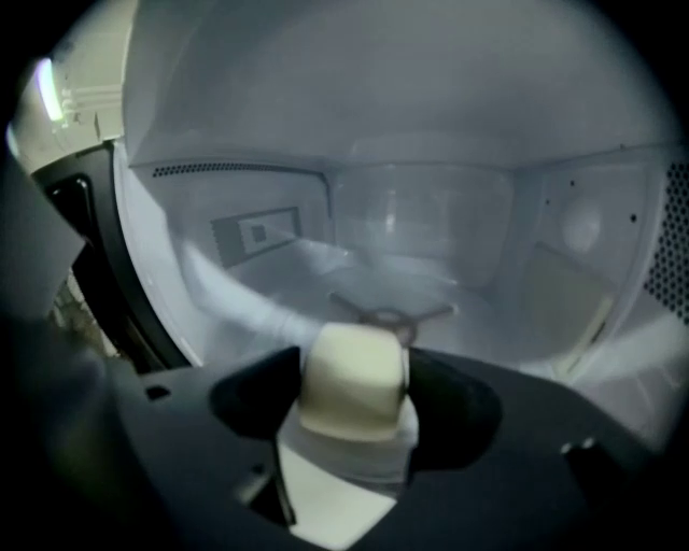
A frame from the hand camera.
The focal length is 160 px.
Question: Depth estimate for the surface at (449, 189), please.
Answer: 19.7 centimetres

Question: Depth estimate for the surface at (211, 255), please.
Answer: 13.4 centimetres

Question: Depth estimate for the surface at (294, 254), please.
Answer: 23.8 centimetres

